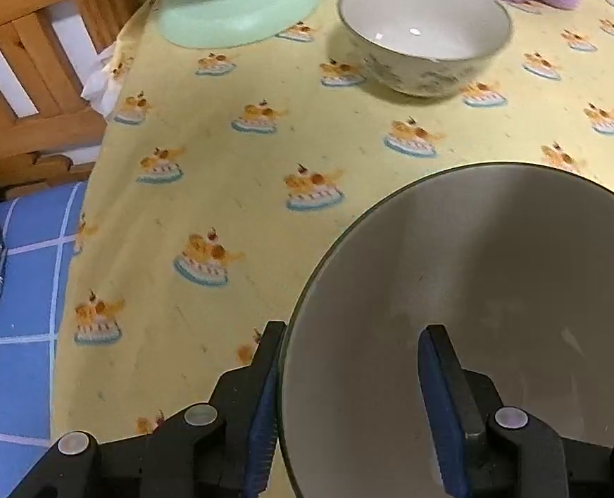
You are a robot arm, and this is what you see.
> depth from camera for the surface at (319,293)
10.7 centimetres.
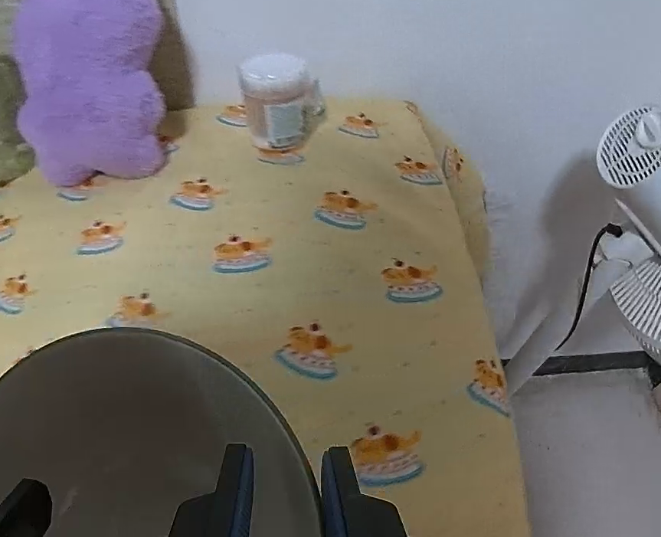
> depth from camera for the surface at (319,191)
36.2 centimetres.
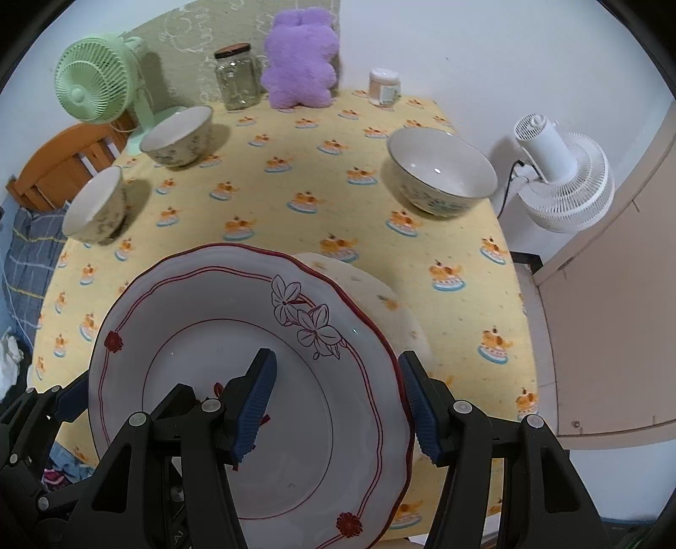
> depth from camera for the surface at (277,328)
12.1 centimetres.
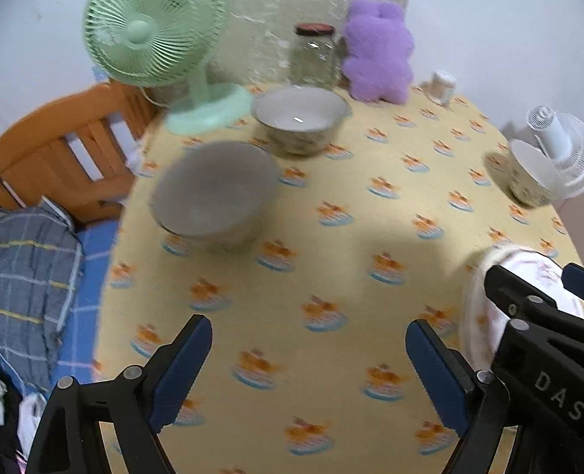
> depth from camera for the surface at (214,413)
19.2 centimetres.
